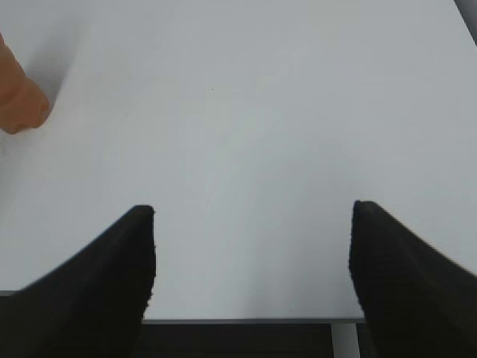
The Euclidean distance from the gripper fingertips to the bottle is 15 in.
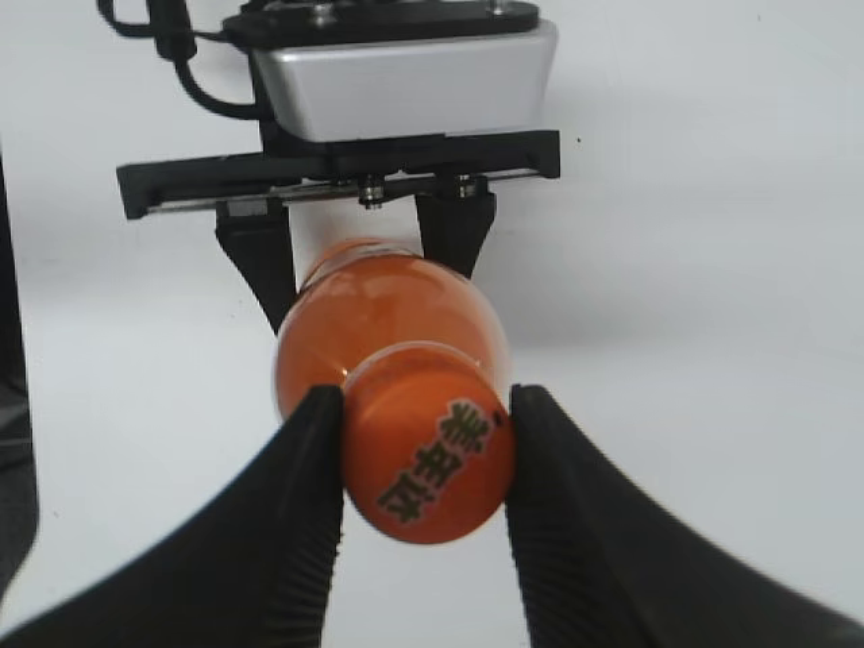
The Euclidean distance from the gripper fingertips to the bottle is 1 in.
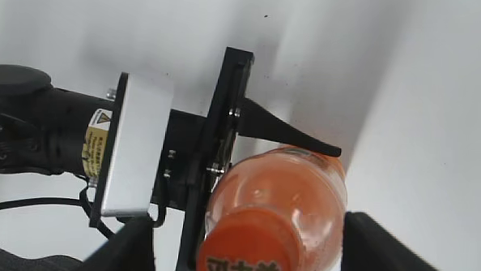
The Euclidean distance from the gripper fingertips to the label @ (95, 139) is 7 in.
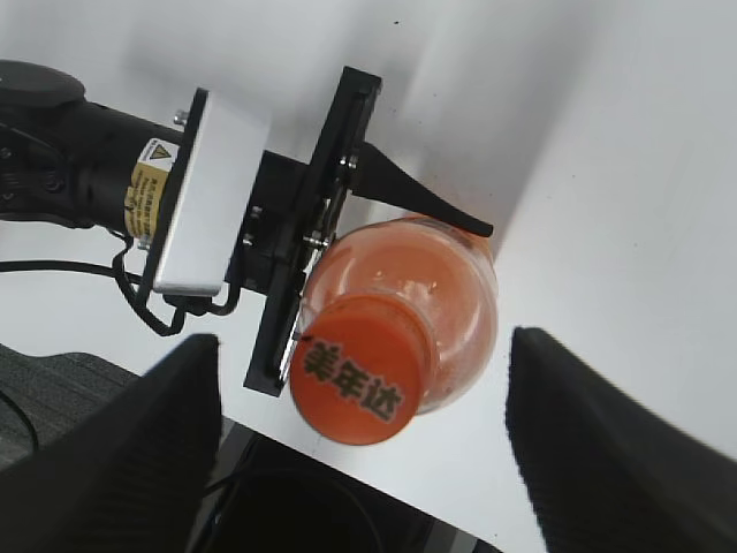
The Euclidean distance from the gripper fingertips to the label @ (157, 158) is 7 in.
